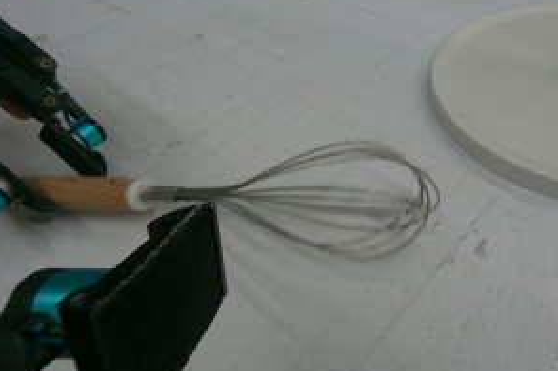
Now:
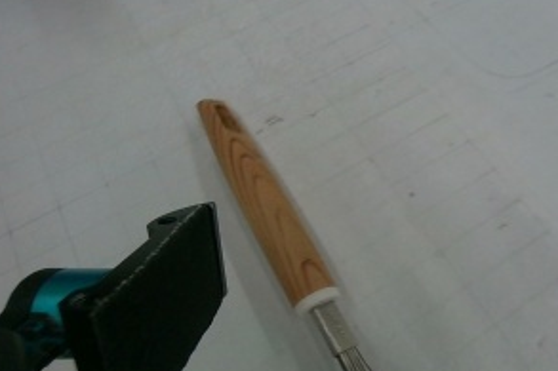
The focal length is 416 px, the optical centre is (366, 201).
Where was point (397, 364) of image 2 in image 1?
[306, 266]
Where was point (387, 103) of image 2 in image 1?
[263, 112]
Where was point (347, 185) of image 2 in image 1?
[241, 167]
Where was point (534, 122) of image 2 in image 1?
[376, 96]
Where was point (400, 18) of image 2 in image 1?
[263, 63]
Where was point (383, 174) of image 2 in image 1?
[269, 153]
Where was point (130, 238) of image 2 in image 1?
[55, 251]
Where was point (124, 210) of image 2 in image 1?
[47, 234]
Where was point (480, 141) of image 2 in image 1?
[340, 116]
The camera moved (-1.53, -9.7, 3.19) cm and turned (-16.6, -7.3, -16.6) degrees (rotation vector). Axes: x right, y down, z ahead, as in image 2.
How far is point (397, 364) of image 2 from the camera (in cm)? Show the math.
Same point in image 1: (306, 266)
Lens distortion: small
Corrected for the turn = (306, 266) rotated by (16.6, 7.3, 16.6) degrees = (361, 134)
Parallax in y = 134 - 364 = -230 px
Pixels from centre = 134 - 201 = -67 px
Depth = (focal length * move down - pixels from centre * move ahead) / parallax = (416 * (-9.7) - (-67) * 3.19) / (-230) = (-4035.2 - (-213.73)) / (-230) = -3821.47 / (-230) = 16.6 cm
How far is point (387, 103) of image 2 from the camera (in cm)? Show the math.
Same point in image 1: (263, 112)
Lens distortion: small
Corrected for the turn = (263, 112) rotated by (16.6, 7.3, 16.6) degrees = (359, -43)
Parallax in y = -43 - 103 = -146 px
Pixels from centre = -43 - 201 = -244 px
Depth = (focal length * move down - pixels from centre * move ahead) / parallax = (416 * (-9.7) - (-244) * 3.19) / (-146) = (-4035.2 - (-778.36)) / (-146) = -3256.84 / (-146) = 22.3 cm
